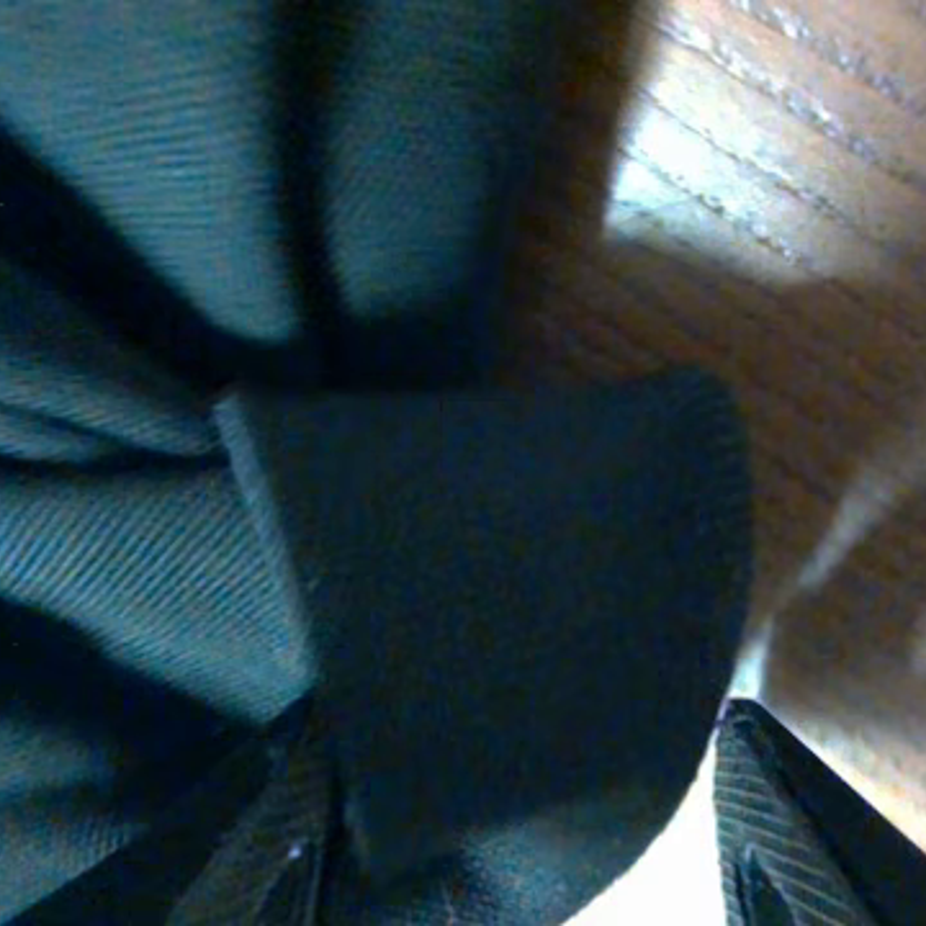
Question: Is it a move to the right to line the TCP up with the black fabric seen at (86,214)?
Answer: no

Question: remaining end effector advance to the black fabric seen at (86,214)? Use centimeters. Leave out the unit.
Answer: 2.4

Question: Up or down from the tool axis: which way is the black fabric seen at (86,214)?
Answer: up

